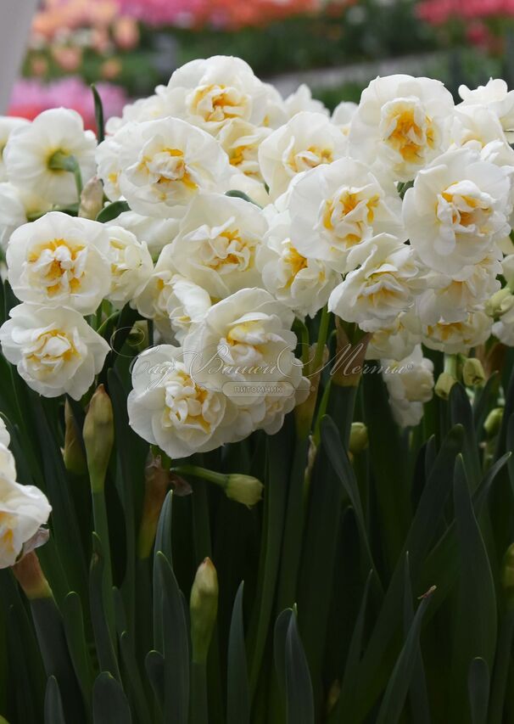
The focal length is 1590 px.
What width must the gripper clear to close on the flower bud @ (x=203, y=609) in meters?
=> About 0.013 m.
From the image, estimate how long the flower bud @ (x=203, y=609) really is. Report lengths in meters.
=> About 0.048 m.
Width of the yellow flower center @ (x=58, y=265) greater than 0.047 m?
=> No.
Distance of the flower bud @ (x=203, y=609) from the lens in meters?
=> About 0.724 m.
Work out how far the yellow flower center @ (x=58, y=265) is from the camera's viewpoint. Report lengths in meters.
=> About 0.708 m.
